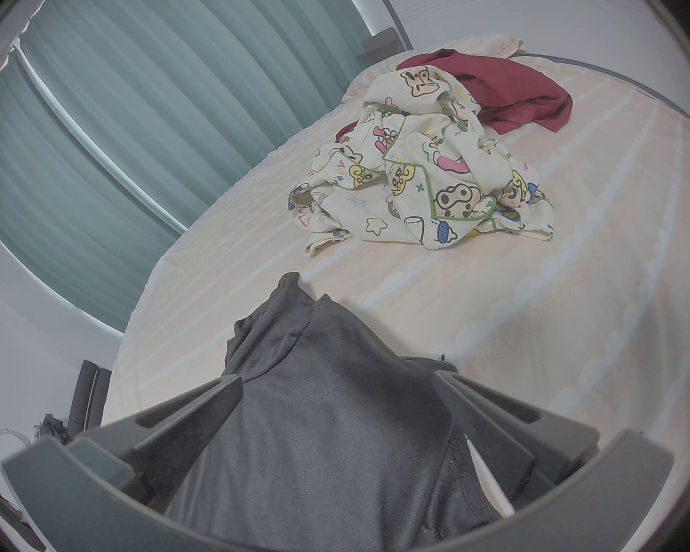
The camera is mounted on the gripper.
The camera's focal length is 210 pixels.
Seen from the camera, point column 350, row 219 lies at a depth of 21.9 cm.
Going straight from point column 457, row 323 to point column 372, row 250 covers 11.4 cm.
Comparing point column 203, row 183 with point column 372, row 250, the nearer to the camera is point column 372, row 250.
